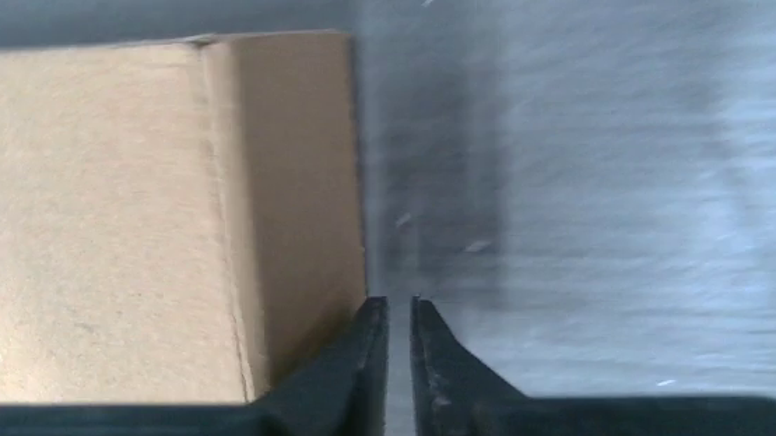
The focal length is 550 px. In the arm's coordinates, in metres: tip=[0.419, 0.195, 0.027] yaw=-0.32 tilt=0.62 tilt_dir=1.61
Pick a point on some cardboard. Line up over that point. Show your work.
Cardboard: pixel (162, 245)
Where the gripper would land: (395, 305)
Offset right in the image ≈ -0.033 m
Offset up in the image ≈ 0.030 m
Image right, in the arm's axes = (cos(yaw), sin(yaw)) = (cos(-0.32), sin(-0.32)) = (0.949, -0.315)
Image up, in the arm's axes = (-sin(yaw), cos(yaw)) = (0.315, 0.949)
Move = offset right × image right + offset up × image up = -0.033 × (0.949, -0.315) + 0.030 × (0.315, 0.949) = (-0.022, 0.039) m
New position = tip + move = (0.419, 0.195) + (-0.022, 0.039) = (0.397, 0.234) m
Length of the move = √((-0.022)² + 0.039²) = 0.045 m
Lined up already (within 0.02 m)? 0.045 ≥ 0.02, so no
